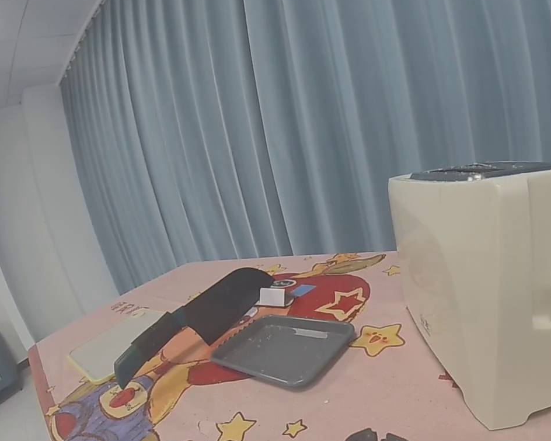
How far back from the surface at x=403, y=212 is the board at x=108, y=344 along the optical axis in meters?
0.272
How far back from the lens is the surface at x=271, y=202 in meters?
1.428
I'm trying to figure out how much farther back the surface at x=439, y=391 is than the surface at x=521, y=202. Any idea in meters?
0.076
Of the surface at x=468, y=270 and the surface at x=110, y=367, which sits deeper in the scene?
surface at x=110, y=367
